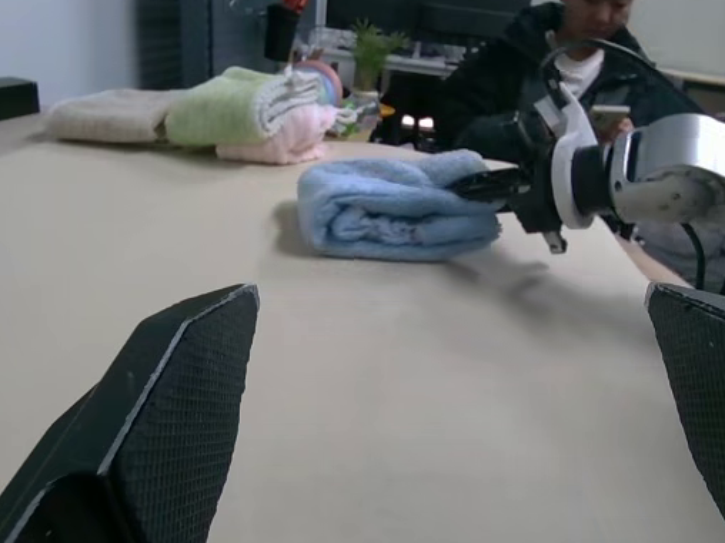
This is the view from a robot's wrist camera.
Tell me how far into the scene the spot at (x=591, y=429) sits, measured from the camera. In centimeters, please. No need to be exact. Leave out the unit.
25
What distance is the spot at (x=140, y=365) from the camera at (centimeters)? No need to be exact. Leave out the unit.
7
distance camera the spot at (x=617, y=218)
In centimeters, please. No need to be exact. Leave out the unit.
35
